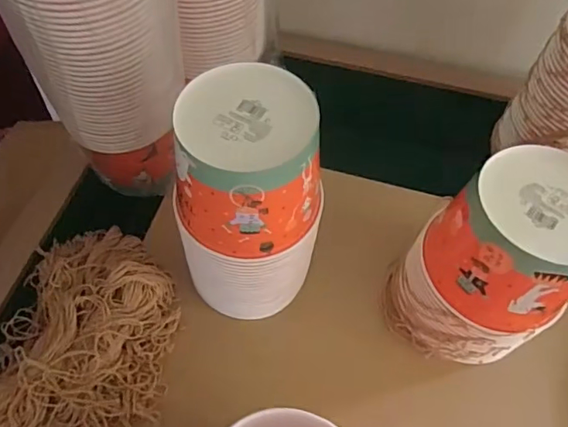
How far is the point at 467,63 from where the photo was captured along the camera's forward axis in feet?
2.904

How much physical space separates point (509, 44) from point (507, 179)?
0.477m

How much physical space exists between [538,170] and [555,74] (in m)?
0.253

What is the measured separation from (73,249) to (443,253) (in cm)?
46.6

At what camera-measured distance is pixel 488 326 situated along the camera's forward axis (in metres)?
0.537

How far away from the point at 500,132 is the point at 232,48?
17.67 inches

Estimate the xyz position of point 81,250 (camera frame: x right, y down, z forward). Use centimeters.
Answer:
(-27.3, 5.0, 65.3)

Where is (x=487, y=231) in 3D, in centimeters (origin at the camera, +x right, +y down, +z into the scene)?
(18.4, 1.5, 47.1)

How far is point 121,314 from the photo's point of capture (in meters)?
0.584

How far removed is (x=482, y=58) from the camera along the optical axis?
0.876 m

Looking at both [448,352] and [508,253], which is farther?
[448,352]

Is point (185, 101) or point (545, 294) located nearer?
point (185, 101)

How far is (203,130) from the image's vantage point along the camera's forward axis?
1.416 ft

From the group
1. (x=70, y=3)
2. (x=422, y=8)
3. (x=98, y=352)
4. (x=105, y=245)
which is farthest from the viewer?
(x=422, y=8)

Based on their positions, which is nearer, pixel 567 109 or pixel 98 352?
pixel 98 352

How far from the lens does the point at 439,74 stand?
89.8cm

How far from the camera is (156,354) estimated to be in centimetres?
61.7

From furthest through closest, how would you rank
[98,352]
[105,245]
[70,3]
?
[105,245]
[98,352]
[70,3]

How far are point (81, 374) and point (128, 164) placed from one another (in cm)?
27.3

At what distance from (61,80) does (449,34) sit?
0.665 m

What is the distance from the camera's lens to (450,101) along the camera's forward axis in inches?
35.34

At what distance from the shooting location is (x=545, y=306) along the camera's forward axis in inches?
19.81

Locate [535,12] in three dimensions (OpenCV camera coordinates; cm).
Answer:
(41.1, -33.1, 83.7)
